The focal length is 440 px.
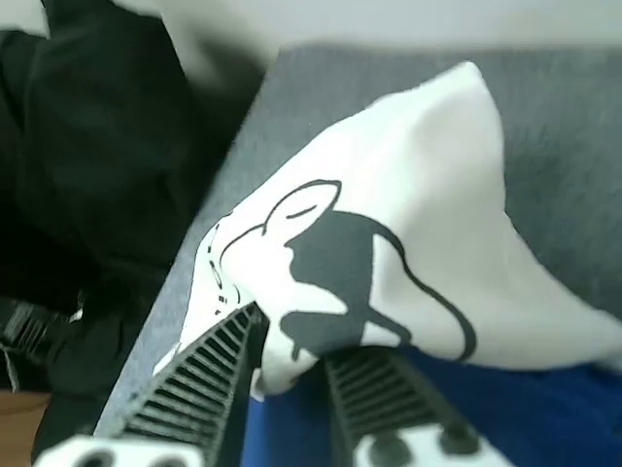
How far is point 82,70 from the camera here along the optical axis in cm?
38.3

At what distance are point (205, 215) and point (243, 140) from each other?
8.8 cm

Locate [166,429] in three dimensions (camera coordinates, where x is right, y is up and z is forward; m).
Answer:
(-0.027, -0.036, 0.082)

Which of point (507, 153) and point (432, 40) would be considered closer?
point (507, 153)

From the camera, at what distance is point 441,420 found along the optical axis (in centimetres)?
8.3

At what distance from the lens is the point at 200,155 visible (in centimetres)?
42.1

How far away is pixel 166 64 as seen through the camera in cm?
40.8

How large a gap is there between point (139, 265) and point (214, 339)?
1.416ft

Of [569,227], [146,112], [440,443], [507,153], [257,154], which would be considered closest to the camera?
[440,443]

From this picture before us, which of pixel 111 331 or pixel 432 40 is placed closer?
pixel 432 40

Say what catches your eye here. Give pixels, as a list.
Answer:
- white shirt (409, 215)

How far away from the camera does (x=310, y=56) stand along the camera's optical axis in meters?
0.466

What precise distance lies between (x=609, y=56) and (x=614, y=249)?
0.161m

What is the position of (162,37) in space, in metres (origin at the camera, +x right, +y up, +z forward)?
(-0.137, 0.184, 0.412)

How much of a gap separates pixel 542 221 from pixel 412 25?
0.218m

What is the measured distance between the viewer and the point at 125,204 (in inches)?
17.50

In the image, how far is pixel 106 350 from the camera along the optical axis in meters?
0.780

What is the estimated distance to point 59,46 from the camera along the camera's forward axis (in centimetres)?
37.8
